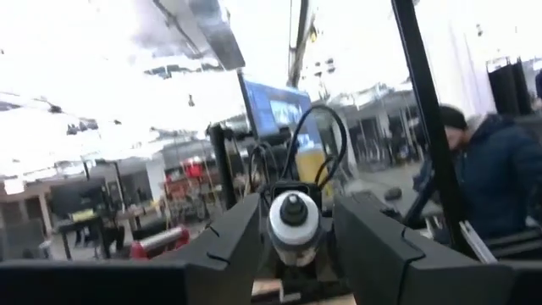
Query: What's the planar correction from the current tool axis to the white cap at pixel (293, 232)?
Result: 1 mm to the right and 39 mm down.
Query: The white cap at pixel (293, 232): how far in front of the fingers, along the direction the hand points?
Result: 34 mm.
